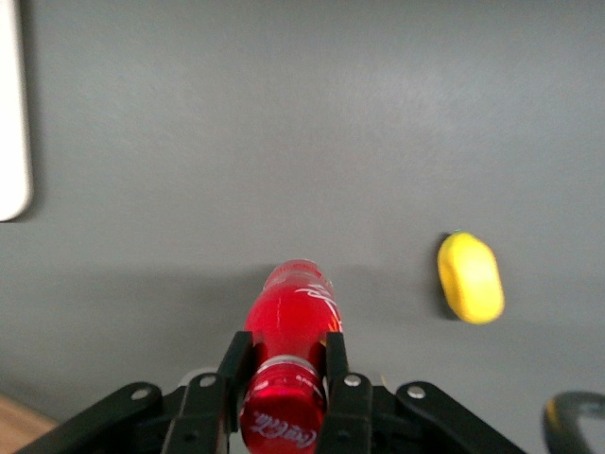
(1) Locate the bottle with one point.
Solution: (x=291, y=325)
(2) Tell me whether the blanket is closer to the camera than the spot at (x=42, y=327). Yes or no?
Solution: The camera can't see the blanket from here.
